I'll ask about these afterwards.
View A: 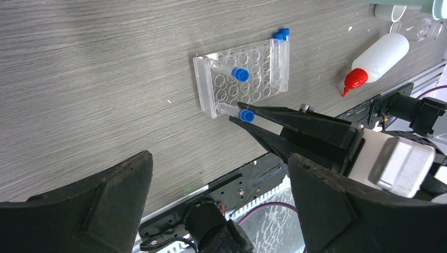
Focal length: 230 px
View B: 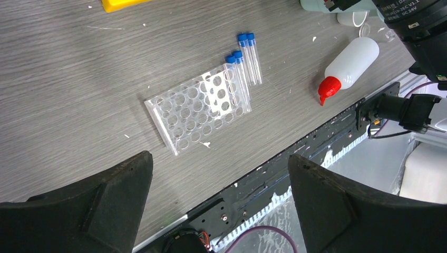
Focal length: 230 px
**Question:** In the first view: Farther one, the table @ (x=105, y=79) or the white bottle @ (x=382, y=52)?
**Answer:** the white bottle

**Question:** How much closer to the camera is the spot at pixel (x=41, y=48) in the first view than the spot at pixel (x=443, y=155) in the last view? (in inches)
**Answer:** 24.3 inches

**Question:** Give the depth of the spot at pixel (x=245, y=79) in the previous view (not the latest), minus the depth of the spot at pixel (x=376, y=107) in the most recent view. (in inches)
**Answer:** -14.2 inches

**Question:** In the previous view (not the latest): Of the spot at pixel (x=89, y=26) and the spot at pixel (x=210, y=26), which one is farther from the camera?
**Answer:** the spot at pixel (x=210, y=26)

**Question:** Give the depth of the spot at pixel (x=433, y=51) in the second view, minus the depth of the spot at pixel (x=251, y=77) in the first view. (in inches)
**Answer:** -6.1 inches

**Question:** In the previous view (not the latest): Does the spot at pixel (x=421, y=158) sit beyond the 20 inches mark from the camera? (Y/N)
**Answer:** N

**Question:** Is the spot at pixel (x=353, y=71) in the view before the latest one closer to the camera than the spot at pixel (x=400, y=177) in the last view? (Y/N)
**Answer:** Y

